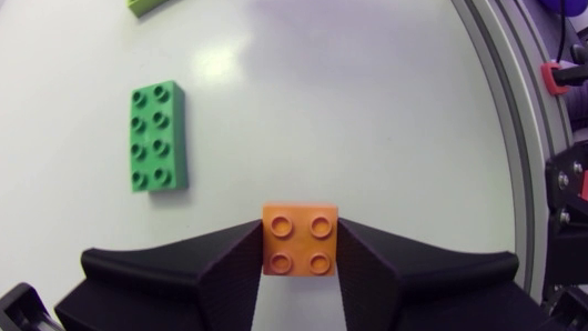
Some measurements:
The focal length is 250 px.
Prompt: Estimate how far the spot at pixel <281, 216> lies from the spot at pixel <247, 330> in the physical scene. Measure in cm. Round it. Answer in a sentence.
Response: The distance of the spot at pixel <247, 330> from the spot at pixel <281, 216> is about 5 centimetres.

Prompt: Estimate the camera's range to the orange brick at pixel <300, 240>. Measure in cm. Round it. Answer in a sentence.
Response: The distance from the camera to the orange brick at pixel <300, 240> is 10 centimetres.

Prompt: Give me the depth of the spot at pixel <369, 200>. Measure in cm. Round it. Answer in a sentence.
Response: From the viewpoint of this photo, the spot at pixel <369, 200> is 15 centimetres away.

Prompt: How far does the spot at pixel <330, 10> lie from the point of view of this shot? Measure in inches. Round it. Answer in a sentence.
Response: The spot at pixel <330, 10> has a depth from the camera of 6 inches.

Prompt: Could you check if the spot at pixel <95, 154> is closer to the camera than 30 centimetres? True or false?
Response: True

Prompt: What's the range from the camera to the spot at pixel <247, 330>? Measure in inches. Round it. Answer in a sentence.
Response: The spot at pixel <247, 330> sits 3 inches from the camera.

